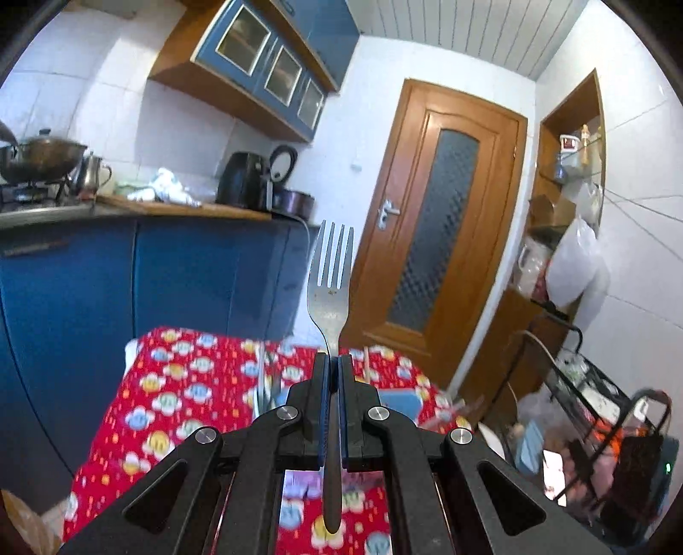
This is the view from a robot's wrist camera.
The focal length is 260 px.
A string stretched from the spot at pixel (158, 198) to the spot at pixel (208, 270) would measure 1.0 feet.
The real-world distance between the spot at pixel (473, 366) and the spot at pixel (470, 244) is approximately 2.4 feet.
From where the picture was taken, the spot at pixel (470, 244) is about 4.6 feet away.
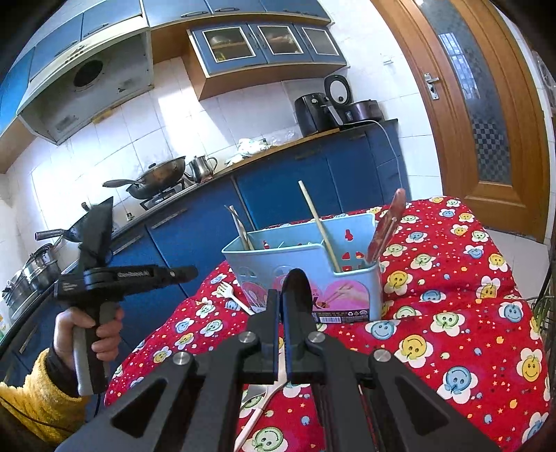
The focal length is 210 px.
A string stretched from the spot at pixel (239, 248) to the spot at pixel (119, 109) would measure 4.4 feet.
The real-world distance between the spot at pixel (427, 186) and the spot at pixel (125, 273) is approximately 5.6 feet.
From where the picture was taken, the spot at pixel (427, 186) is about 4.1 feet away.
